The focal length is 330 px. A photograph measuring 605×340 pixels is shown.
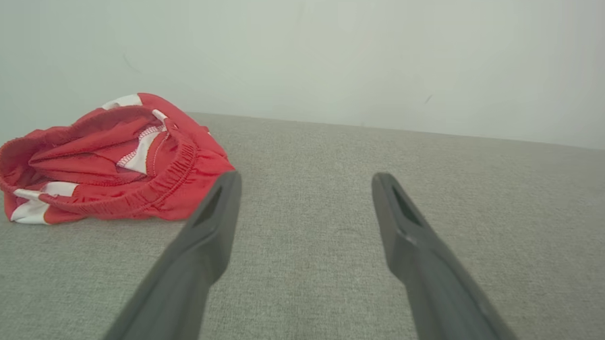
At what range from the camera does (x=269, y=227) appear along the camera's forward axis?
0.895ft

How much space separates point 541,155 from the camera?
0.452 m

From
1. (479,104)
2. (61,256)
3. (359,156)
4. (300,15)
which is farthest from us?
(479,104)

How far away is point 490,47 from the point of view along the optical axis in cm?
59.6

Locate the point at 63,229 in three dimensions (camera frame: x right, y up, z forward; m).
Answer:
(-0.192, -0.048, 0.259)

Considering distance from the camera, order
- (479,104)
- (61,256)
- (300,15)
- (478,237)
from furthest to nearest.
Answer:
(479,104)
(300,15)
(478,237)
(61,256)

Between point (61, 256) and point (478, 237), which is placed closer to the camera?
point (61, 256)

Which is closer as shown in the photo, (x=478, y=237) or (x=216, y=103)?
(x=478, y=237)

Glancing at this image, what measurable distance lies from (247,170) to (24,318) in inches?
7.99

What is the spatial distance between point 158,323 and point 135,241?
0.218m

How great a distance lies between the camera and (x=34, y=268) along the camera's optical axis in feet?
0.752

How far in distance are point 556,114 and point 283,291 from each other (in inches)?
27.86

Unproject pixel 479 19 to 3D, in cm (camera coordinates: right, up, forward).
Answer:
(31.0, 26.4, 57.1)

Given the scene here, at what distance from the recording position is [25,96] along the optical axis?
0.629 meters

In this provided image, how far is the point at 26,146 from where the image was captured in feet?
0.912

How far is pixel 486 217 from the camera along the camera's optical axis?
12.08 inches

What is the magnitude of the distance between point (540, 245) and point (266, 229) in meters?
0.230

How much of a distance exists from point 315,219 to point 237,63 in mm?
421

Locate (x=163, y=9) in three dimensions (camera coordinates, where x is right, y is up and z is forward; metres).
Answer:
(-0.245, 0.282, 0.552)

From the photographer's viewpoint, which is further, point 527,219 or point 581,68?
point 581,68

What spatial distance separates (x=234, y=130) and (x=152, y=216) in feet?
0.589

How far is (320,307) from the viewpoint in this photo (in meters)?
0.222

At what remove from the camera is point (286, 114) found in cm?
65.7
